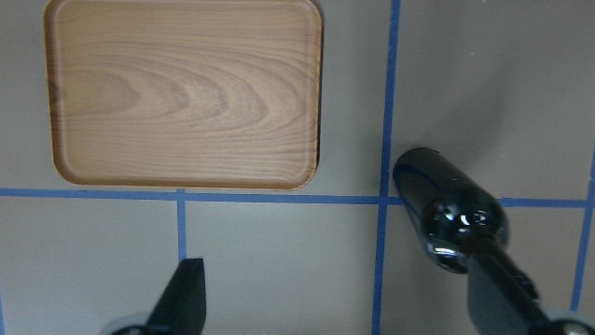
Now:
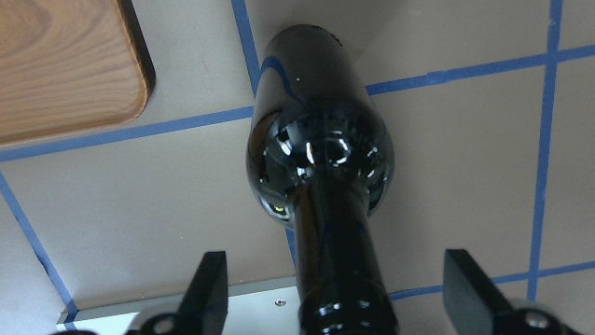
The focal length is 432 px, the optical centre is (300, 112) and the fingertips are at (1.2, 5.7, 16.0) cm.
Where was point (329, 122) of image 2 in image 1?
[475, 205]
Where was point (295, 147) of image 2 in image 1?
[456, 217]
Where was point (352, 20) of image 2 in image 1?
[457, 152]
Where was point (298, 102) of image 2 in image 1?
[450, 192]
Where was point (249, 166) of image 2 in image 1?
[419, 226]
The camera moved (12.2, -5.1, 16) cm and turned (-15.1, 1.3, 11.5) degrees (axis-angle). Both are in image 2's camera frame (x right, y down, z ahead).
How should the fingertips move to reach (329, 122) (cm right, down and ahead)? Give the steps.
Same point in image 1: (475, 205)
Lens distortion: small
Corrected for the turn = (475, 205) rotated by (15.1, -1.3, -11.5) degrees = (465, 55)
Disparity in x = 465 - 329 = 136 px
Pixels from centre = 465 - 300 = 165 px
Depth = (focal length * move right - pixels from centre * move ahead) / disparity = (432 * 12.2 - 165 * 16) / 136 = (5270.4 - 2640) / 136 = 2630.4 / 136 = 19.3 cm
Right of the camera = (x - centre x) * depth / focal length = (329 - 300) * 19.3 / 432 = 1.3 cm
Down from the camera = (y - centre y) * depth / focal length = (122 - 112) * 19.3 / 432 = 0.4 cm
From the fingertips = (right, down, depth) - fingertips = (1.3, 0.4, 19.3) - (1.2, 5.7, 16.0) = (0.1, -5.3, 3.3) cm
Would the fingertips close on that exact spot? no
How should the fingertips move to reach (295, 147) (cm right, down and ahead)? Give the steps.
Same point in image 1: (456, 217)
Lens distortion: small
Corrected for the turn = (456, 217) rotated by (15.1, -1.3, -11.5) degrees = (448, 70)
Disparity in x = 448 - 295 = 153 px
Pixels from centre = 448 - 300 = 148 px
Depth = (focal length * move right - pixels from centre * move ahead) / disparity = (432 * 12.2 - 148 * 16) / 153 = (5270.4 - 2368) / 153 = 2902.4 / 153 = 19.0 cm
Right of the camera = (x - centre x) * depth / focal length = (295 - 300) * 19.0 / 432 = -0.2 cm
Down from the camera = (y - centre y) * depth / focal length = (147 - 112) * 19.0 / 432 = 1.5 cm
From the fingertips = (right, down, depth) - fingertips = (-0.2, 1.5, 19.0) - (1.2, 5.7, 16.0) = (-1.4, -4.2, 3.0) cm
Would the fingertips close on that exact spot? no
